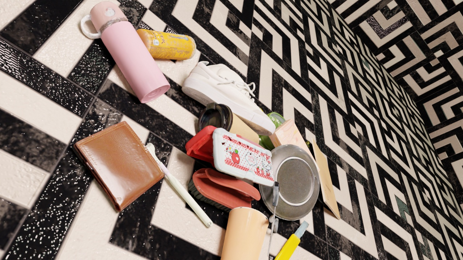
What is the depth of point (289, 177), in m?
0.763
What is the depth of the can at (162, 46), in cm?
73.3
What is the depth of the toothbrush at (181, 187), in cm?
59.5
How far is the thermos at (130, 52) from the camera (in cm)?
63.2
